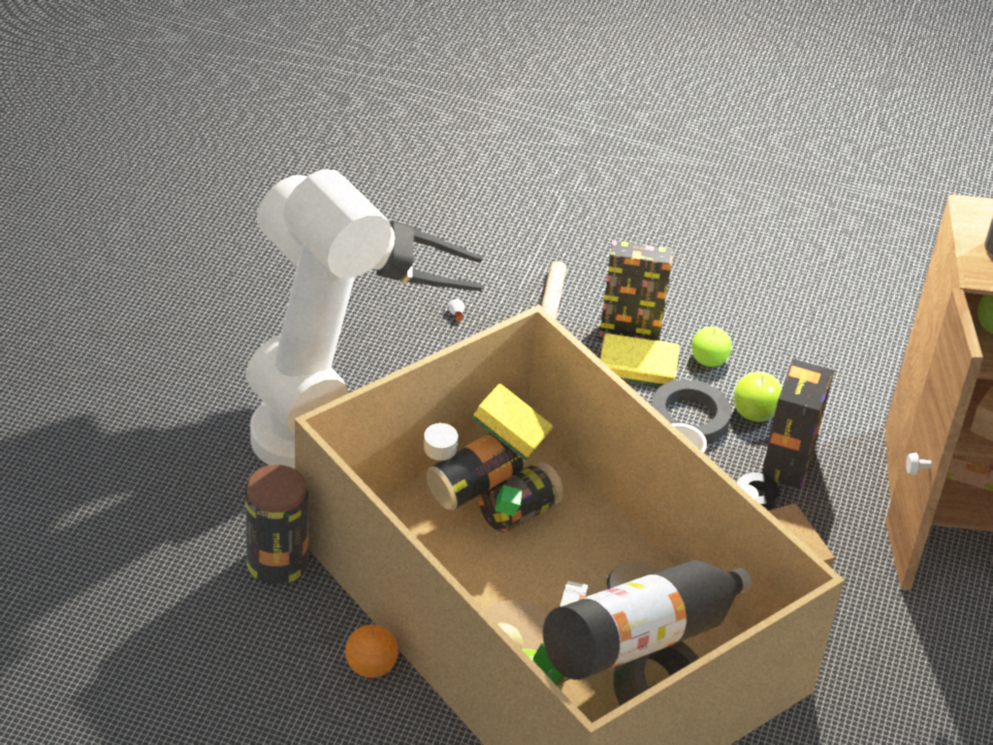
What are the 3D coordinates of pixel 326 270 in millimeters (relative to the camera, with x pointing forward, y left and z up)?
(2696, 222, 134)

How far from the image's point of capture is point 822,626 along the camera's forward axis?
254.7 centimetres

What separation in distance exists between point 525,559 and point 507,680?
368mm

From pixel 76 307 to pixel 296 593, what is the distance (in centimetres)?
65.4

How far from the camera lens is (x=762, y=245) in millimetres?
3308

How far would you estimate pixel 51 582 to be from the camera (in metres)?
2.704

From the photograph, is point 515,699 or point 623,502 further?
point 623,502

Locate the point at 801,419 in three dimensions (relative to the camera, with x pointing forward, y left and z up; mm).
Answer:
(2831, -419, -65)

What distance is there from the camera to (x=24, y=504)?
280.0 centimetres

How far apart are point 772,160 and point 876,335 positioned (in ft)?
1.457

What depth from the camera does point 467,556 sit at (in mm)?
2782

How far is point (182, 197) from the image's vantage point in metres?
3.300

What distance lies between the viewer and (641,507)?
2.805 metres

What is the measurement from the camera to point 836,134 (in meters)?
3.541

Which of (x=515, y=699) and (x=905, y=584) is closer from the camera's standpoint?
(x=515, y=699)

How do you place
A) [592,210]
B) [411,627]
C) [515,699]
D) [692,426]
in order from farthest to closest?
[592,210] > [692,426] > [411,627] > [515,699]

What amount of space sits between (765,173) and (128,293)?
3.541 feet
